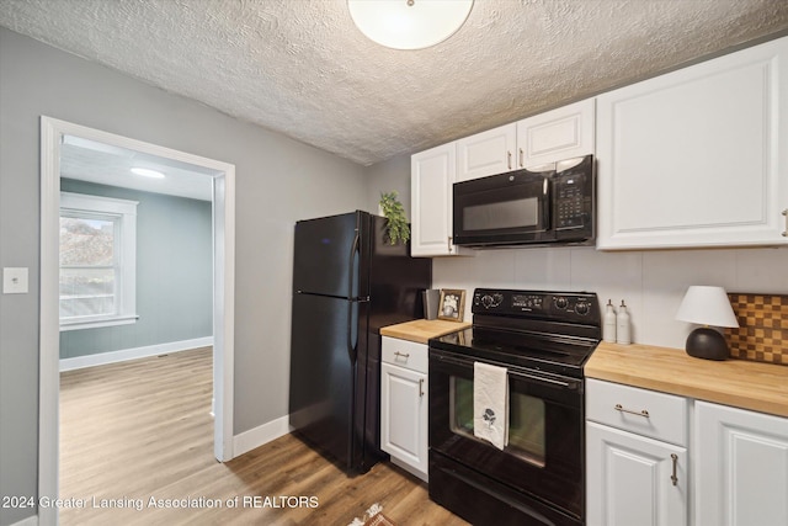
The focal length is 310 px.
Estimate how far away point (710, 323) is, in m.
1.40
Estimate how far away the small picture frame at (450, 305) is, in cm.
238.9
